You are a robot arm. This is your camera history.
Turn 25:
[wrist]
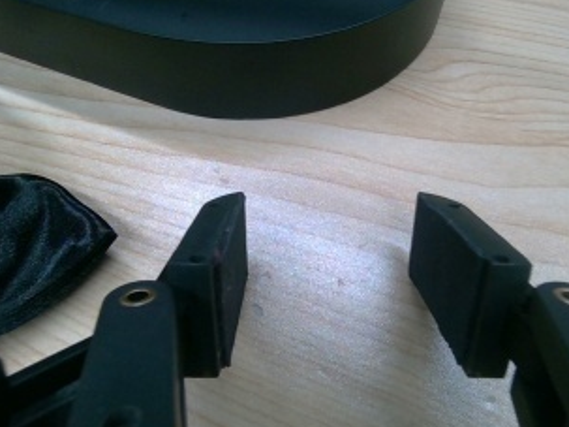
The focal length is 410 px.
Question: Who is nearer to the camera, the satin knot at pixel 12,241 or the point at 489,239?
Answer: The point at 489,239

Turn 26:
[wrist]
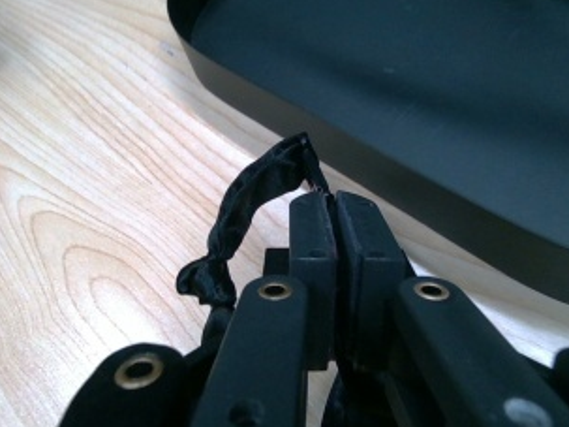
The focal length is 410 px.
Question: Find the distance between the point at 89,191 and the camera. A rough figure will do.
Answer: 187 mm

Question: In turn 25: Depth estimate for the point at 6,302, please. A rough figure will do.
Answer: 99 mm

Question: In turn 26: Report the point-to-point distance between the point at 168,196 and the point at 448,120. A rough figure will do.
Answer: 123 mm

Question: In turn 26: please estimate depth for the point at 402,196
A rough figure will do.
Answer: 144 mm

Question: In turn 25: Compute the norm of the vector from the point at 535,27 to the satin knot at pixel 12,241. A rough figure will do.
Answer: 194 mm

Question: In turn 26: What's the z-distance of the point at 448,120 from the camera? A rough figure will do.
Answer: 168 mm

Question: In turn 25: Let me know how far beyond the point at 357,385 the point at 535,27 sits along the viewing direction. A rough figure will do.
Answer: 62 mm

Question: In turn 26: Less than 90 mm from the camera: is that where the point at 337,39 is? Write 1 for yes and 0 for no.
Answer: 0

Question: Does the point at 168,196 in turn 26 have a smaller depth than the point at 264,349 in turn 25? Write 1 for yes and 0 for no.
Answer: 0

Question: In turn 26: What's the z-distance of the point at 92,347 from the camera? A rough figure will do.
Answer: 147 mm

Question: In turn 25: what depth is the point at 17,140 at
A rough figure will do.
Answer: 135 mm

